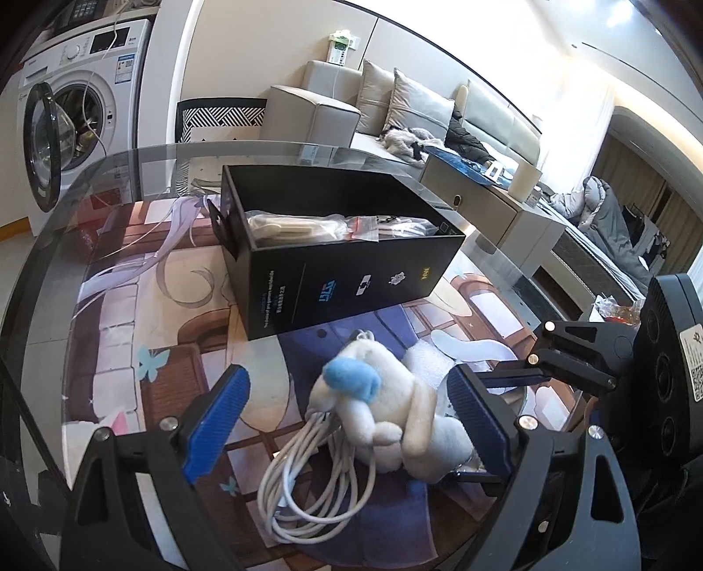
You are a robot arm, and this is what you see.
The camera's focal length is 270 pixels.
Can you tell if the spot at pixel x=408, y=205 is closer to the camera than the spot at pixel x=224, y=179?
Nope.

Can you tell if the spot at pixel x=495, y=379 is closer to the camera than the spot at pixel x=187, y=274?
Yep.

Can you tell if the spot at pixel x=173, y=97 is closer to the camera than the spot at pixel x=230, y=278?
Nope.

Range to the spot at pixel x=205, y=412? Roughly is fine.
7 centimetres.

